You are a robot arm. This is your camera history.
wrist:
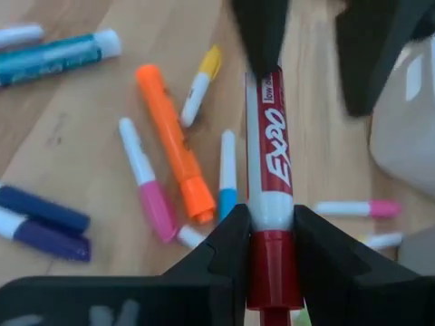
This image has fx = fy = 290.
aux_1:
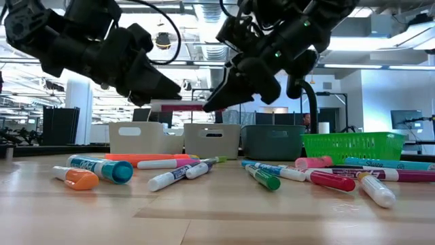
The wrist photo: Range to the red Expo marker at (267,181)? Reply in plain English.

Approximately 0.097 m.

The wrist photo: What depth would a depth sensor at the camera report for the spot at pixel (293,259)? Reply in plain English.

Somewhere near 0.087 m.

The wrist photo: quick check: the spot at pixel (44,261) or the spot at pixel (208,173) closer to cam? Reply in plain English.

It's the spot at pixel (44,261).

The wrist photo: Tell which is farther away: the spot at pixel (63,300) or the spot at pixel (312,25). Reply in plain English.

Probably the spot at pixel (312,25).

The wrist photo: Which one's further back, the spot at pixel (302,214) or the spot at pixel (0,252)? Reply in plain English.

The spot at pixel (0,252) is deeper.

